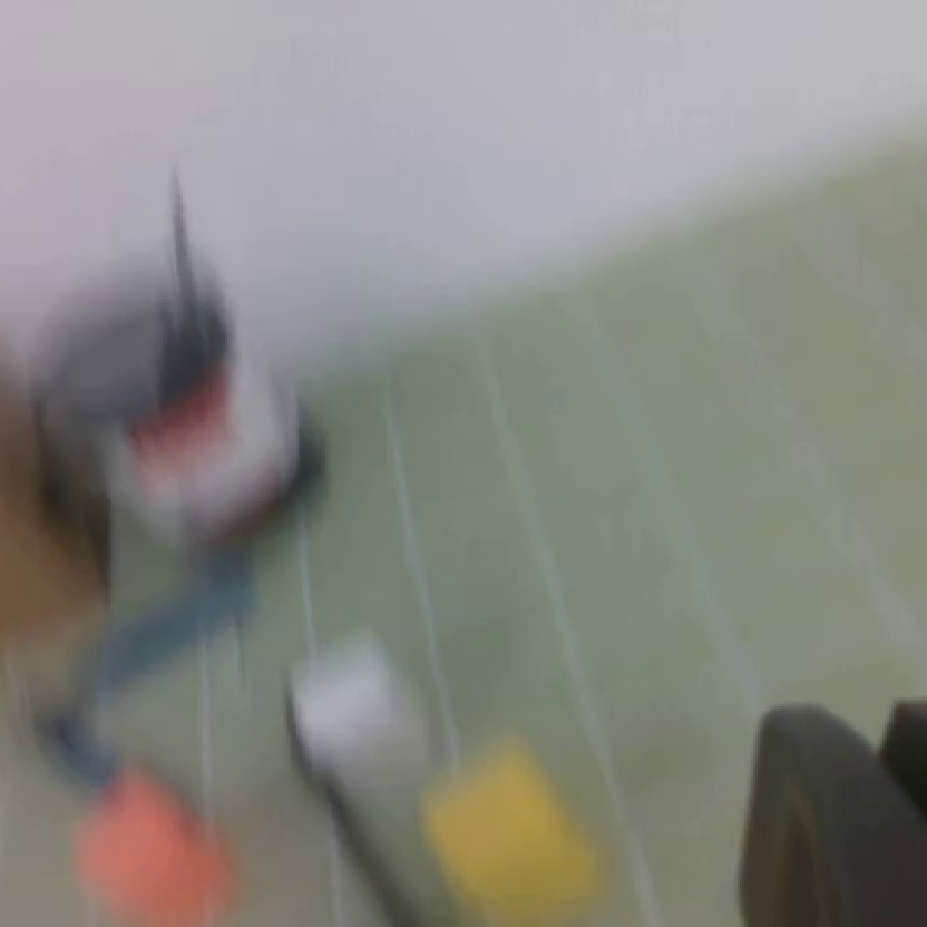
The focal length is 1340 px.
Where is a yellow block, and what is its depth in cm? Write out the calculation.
Pixel: (518, 859)
Edges: (462, 774), (559, 924)
Size in pixels = sqrt((559 - 462)^2 + (924 - 774)^2) = 179 px
Actual size: about 5.1 cm
Depth = focal length * actual size / size in pixels = 1340 * 5.1 / 179 = 38.2 cm
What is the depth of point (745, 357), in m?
0.526
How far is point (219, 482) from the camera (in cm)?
55.4
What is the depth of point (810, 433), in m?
0.483
